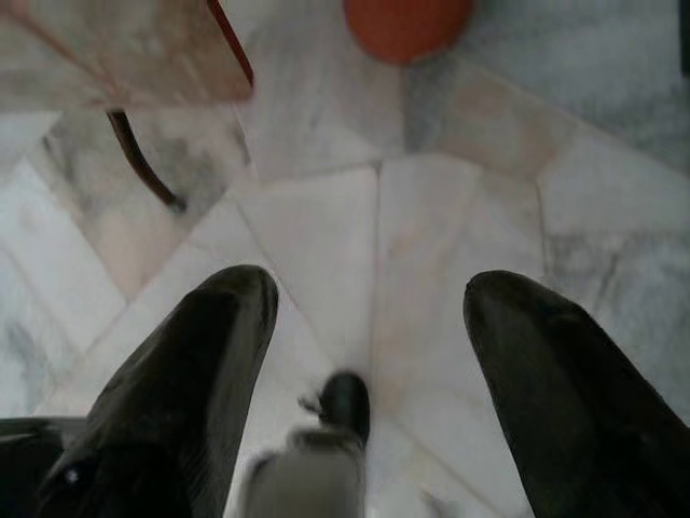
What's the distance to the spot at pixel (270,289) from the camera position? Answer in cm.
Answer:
10.2 cm or so.
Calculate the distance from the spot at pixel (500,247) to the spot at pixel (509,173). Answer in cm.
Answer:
Approximately 11.5 cm.
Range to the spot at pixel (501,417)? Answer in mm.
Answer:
About 86 mm.
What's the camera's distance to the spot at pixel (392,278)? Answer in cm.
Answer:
Close to 64.7 cm.
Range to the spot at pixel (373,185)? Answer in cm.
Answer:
About 66.8 cm.
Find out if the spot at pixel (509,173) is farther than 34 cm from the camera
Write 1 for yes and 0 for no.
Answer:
1
